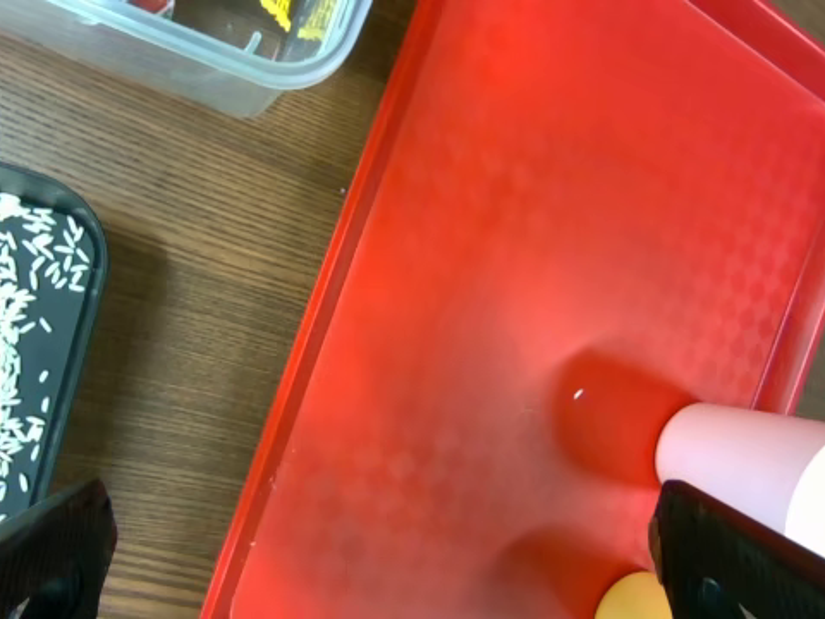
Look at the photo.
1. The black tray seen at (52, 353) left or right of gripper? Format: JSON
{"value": "left"}
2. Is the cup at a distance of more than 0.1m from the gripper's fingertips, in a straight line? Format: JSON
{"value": true}
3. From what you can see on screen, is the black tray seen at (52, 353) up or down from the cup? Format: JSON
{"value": "up"}
